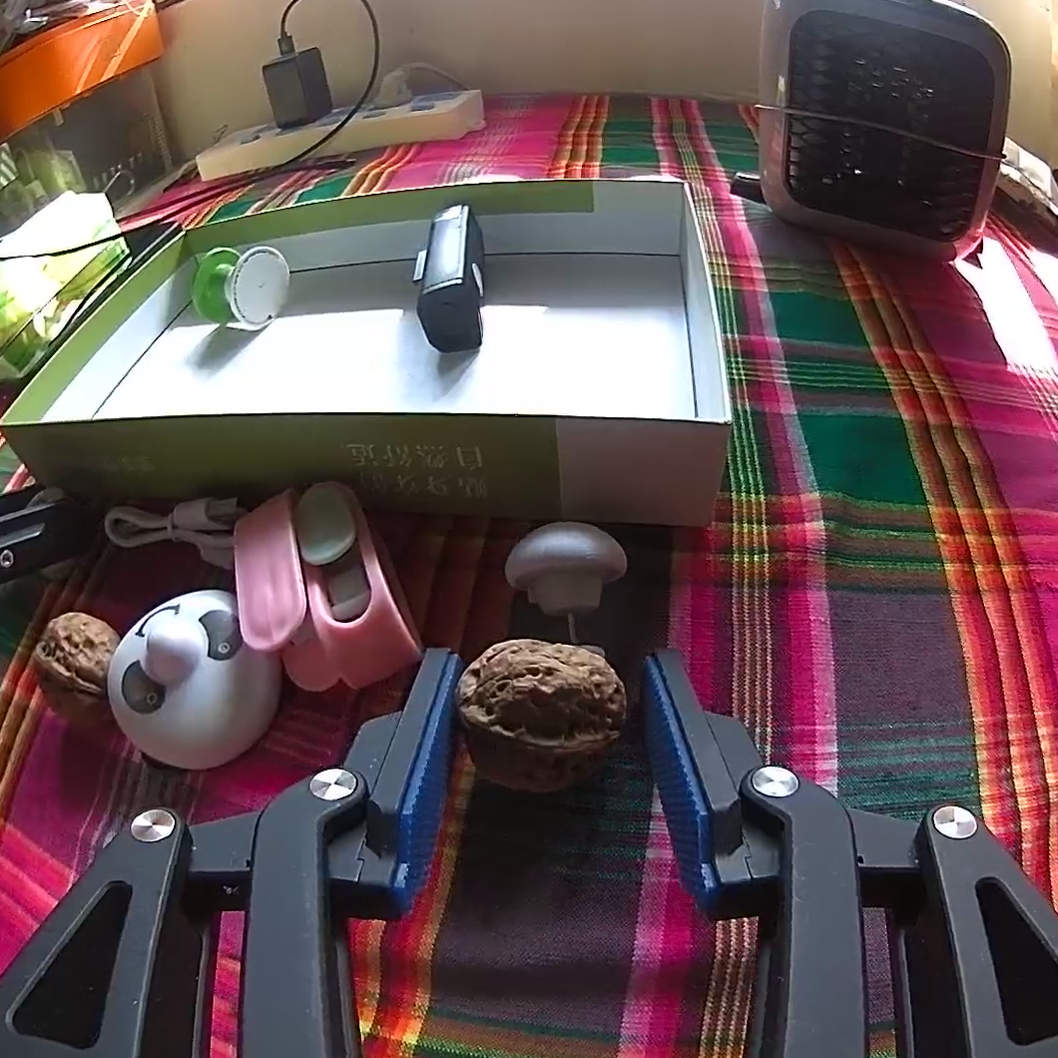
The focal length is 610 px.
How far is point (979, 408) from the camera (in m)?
0.17
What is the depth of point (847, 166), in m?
0.21
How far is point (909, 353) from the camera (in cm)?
19.2
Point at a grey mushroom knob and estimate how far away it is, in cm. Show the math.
Location: (566, 562)
Endpoints: (535, 605), (605, 531)
Size in the image = sqrt((605 - 535)**2 + (605 - 531)**2) = 102 px
Physical size ~ 2.1 cm
Distance from the camera = focal length * physical size / size in the image = 610 * 2.1 / 102 = 12.6 cm
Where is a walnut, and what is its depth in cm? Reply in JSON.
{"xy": [541, 722], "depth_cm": 10.1}
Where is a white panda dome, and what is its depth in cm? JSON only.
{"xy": [192, 682], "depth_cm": 11.1}
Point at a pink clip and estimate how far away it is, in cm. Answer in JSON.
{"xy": [319, 603], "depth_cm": 11.9}
